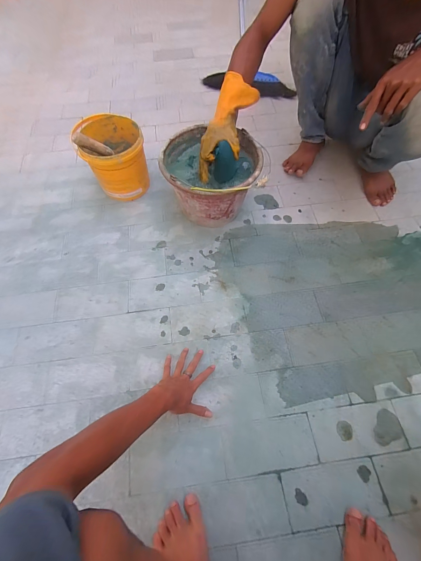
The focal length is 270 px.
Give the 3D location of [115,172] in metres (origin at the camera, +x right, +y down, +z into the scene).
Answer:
(-0.286, -0.325, 0.817)

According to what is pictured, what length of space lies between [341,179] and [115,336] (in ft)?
3.02

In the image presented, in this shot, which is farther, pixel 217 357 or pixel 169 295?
pixel 169 295

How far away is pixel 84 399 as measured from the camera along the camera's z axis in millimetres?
646

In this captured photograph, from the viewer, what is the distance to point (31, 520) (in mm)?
231

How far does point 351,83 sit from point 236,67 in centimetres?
33.5

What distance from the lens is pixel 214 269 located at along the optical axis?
0.81 meters

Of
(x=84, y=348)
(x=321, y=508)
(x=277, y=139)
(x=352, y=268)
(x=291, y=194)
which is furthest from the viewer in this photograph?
(x=277, y=139)

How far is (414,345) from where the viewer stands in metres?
0.69

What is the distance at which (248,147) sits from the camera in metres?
0.80

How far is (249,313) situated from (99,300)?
1.378ft

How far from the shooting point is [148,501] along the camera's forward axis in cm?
56.3

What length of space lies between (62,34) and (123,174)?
1461 mm

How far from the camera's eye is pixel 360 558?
0.49 m

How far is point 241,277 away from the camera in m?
0.79

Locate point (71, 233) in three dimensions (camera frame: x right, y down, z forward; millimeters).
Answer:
(-447, -150, 871)

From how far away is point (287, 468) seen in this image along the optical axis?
0.58m

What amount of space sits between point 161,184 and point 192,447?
0.81 metres

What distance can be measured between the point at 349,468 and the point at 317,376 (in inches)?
7.47

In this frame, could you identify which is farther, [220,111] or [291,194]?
[291,194]

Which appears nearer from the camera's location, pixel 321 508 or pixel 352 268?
pixel 321 508

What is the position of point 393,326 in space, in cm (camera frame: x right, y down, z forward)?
(48.6, 12.2, 72.0)

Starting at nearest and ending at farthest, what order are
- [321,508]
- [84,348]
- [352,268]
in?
[321,508] → [84,348] → [352,268]
